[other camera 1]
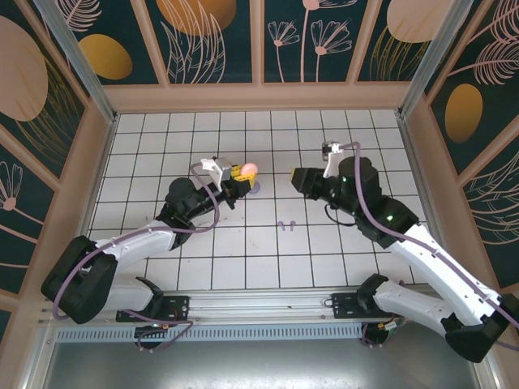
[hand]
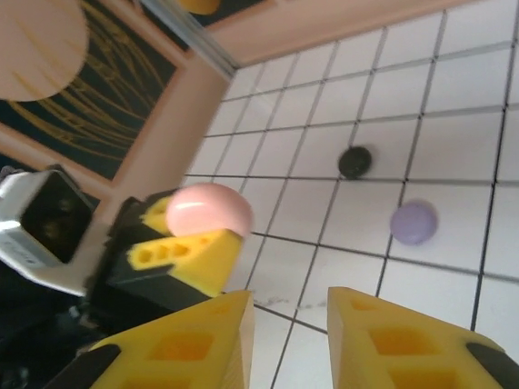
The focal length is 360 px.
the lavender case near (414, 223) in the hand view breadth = 2.2 inches.
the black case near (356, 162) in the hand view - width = 1.9 inches.
